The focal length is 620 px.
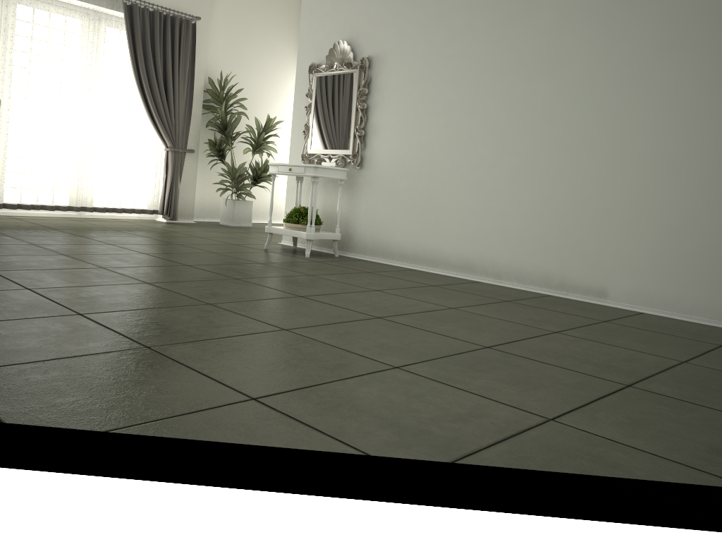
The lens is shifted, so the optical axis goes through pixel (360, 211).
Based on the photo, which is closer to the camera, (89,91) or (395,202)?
(395,202)

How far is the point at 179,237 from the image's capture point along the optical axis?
6190 mm

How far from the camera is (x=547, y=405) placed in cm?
191

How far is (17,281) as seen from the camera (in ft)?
10.4

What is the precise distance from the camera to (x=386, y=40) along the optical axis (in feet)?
18.2

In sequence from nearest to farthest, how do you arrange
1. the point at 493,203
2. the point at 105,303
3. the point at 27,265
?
the point at 105,303, the point at 27,265, the point at 493,203

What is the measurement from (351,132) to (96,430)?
4470 mm

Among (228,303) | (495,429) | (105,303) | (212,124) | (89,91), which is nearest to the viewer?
(495,429)

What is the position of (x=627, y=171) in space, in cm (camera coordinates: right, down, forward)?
(173, -27, 404)

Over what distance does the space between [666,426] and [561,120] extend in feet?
9.53

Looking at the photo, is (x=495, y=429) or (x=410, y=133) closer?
(x=495, y=429)

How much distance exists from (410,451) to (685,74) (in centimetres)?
331

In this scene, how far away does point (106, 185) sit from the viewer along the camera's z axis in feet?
24.3

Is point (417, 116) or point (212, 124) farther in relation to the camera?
point (212, 124)

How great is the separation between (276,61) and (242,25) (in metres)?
0.76

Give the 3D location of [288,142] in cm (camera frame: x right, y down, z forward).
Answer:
(-115, -110, 983)

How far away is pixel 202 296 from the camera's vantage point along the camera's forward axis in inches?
125

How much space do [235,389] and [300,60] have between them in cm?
499

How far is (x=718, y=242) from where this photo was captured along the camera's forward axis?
3658 mm

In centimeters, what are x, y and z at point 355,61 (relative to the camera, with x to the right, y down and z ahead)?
(-5, -139, 574)

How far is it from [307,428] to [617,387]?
120 cm

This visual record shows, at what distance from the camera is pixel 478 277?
15.7 ft

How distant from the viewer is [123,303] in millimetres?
2850
